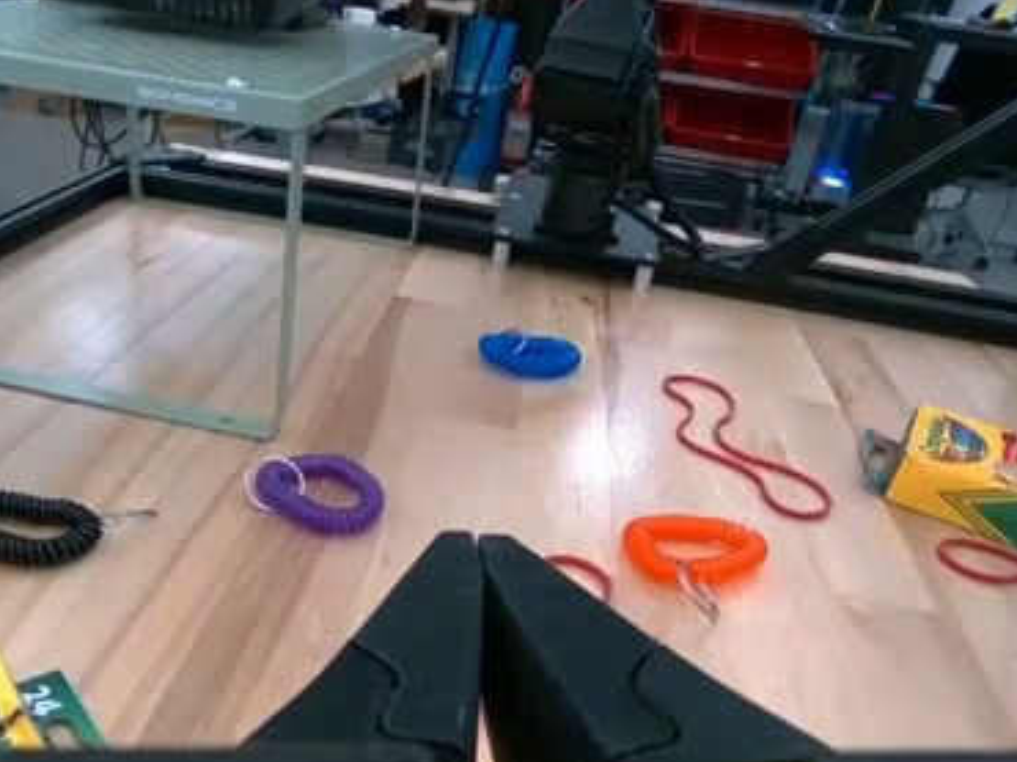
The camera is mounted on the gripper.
Could you tell me the width of the purple coil at pixel [314, 515]?
A: 1.4 in
B: 2.1 in
Answer: B
what depth is the blue coil at pixel [540, 358] at
A: 12.9 in
B: 20.2 in
C: 49.0 in
D: 31.4 in
Answer: B
